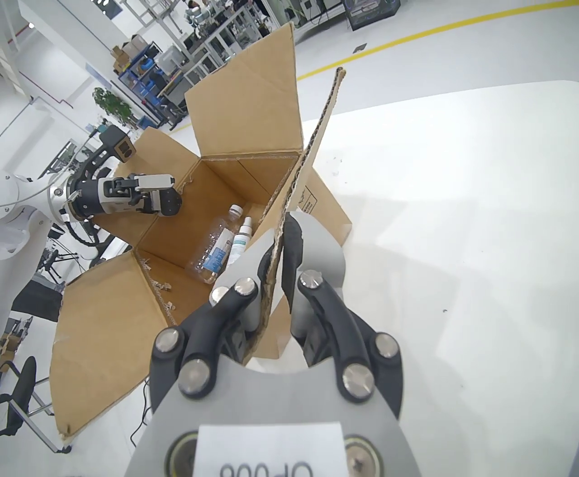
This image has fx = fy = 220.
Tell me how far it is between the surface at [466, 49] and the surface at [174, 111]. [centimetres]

560.0 centimetres.

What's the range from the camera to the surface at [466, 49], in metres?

1.189 metres.

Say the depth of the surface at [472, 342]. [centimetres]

19.9 centimetres.

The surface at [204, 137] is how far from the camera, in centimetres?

39.9 centimetres.

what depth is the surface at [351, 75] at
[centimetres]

177.1 centimetres.

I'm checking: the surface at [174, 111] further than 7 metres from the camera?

No.

